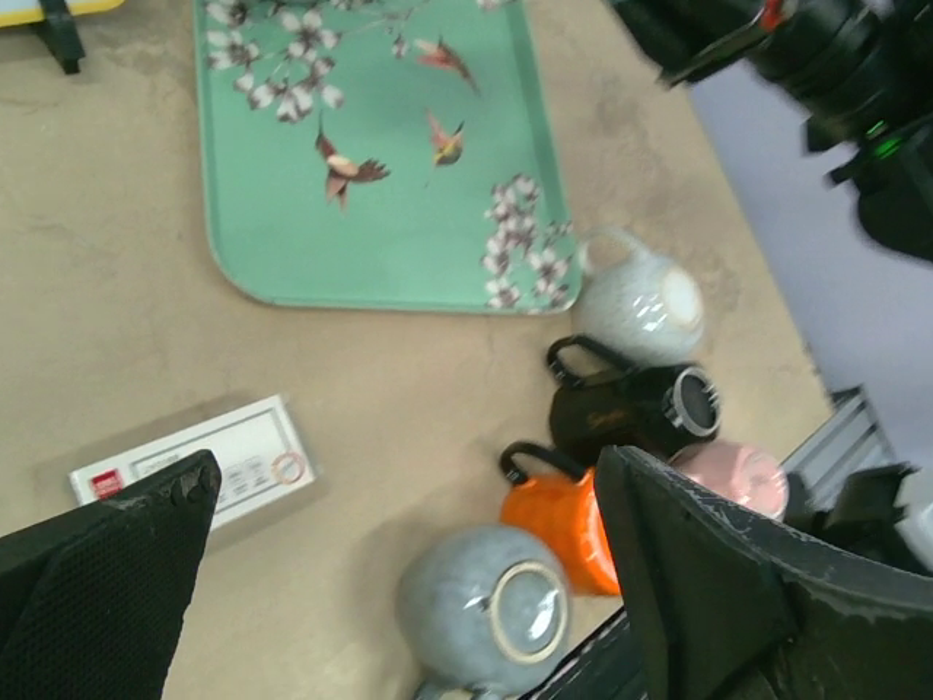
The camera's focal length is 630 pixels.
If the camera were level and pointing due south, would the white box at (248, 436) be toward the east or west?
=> East.
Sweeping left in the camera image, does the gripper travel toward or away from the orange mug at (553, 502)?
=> Away from.
